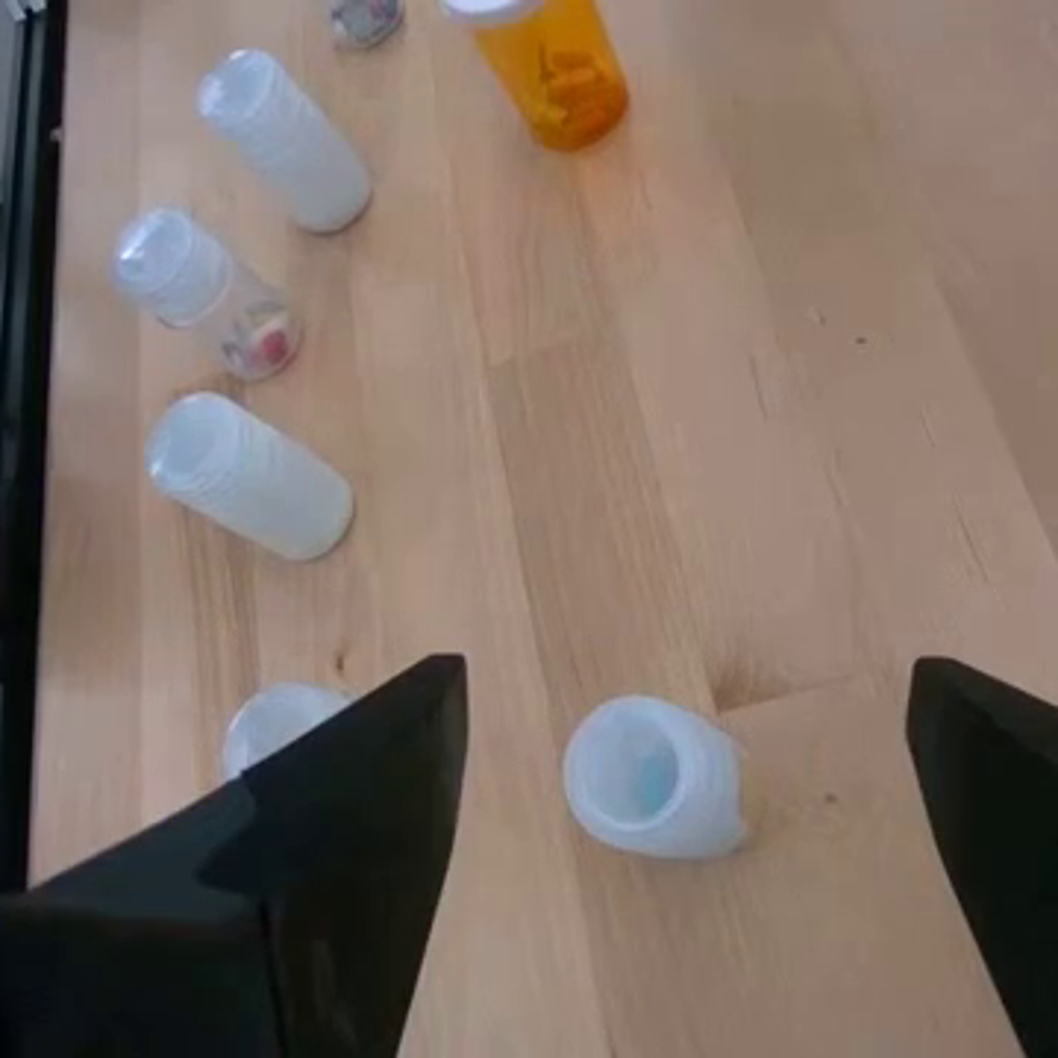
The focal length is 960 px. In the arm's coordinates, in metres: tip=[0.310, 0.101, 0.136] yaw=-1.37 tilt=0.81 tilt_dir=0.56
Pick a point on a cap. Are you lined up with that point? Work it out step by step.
Cap: pixel (174, 263)
Spot straight below the gripper: (860, 809)
Offset right in the picture ≈ -0.188 m
Offset up in the picture ≈ 0.166 m
Picture right, in the arm's axes = (cos(yaw), sin(yaw)) = (cos(-1.37), sin(-1.37)) = (0.199, -0.980)
Picture up, in the arm's axes = (-sin(yaw), cos(yaw)) = (0.980, 0.199)
Move = offset right × picture right + offset up × picture up = -0.188 × (0.199, -0.980) + 0.166 × (0.980, 0.199) = (0.125, 0.217) m
Goal = tip + move = (0.310, 0.101) + (0.125, 0.217) = (0.435, 0.318) m
Length of the move = √(0.125² + 0.217²) = 0.250 m
Lined up (within 0.02 m)? 0.250 ≥ 0.02, so no
